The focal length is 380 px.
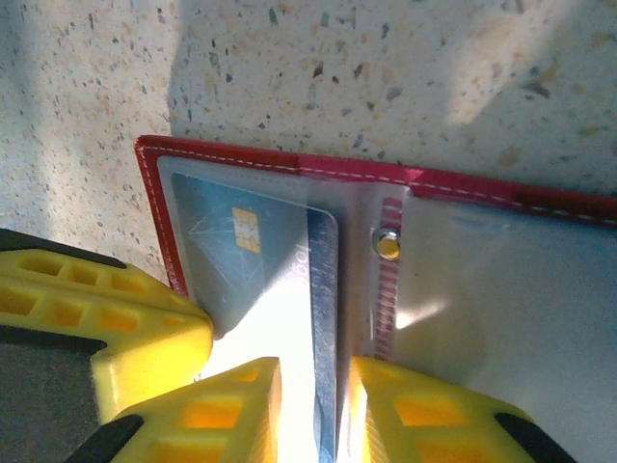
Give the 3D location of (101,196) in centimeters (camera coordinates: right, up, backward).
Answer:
(-8.5, 1.6, -15.4)

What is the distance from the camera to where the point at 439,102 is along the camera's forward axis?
0.212 feet

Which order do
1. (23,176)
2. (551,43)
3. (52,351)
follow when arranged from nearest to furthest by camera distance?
1. (551,43)
2. (52,351)
3. (23,176)

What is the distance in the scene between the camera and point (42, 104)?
0.510 ft

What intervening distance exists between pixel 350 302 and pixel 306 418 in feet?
0.162

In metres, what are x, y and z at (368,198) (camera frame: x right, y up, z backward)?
(0.012, 0.007, -0.074)

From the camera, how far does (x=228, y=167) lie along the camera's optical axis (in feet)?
0.311

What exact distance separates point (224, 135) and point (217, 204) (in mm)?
18

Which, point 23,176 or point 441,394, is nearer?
point 441,394

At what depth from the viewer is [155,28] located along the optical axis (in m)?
0.099

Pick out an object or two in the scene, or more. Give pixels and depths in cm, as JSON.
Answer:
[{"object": "blue-grey credit card", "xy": [241, 256], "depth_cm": 10.3}, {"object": "pale snap button", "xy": [388, 246], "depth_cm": 7.5}]

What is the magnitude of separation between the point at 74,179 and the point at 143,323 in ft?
0.317

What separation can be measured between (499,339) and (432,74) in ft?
0.160

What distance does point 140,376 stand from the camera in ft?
0.313

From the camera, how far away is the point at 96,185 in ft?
0.503

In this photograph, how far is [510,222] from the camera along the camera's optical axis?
62mm

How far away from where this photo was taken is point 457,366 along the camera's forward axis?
76 mm

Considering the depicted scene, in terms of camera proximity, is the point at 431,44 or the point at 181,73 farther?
the point at 181,73
